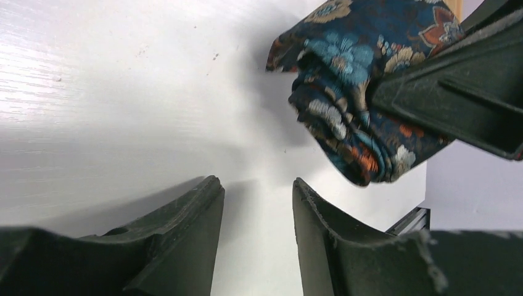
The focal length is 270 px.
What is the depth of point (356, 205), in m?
0.329
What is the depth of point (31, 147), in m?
0.096
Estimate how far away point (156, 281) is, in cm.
6.3
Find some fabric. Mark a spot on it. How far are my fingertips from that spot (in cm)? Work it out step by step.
Where the fingertips would meet: at (256, 180), depth: about 14.9 cm
Fabric: at (360, 39), depth: about 13.0 cm
Forward = object depth - fingertip depth = 13.0 - 14.9 = -1.9 cm
Right of the fingertips: about 5.1 cm
Down from the fingertips: about -7.1 cm
Straight-line distance = sqrt(forward^2 + right^2 + down^2) = sqrt((-1.9)^2 + 5.1^2 + (-7.1)^2) = 8.9 cm
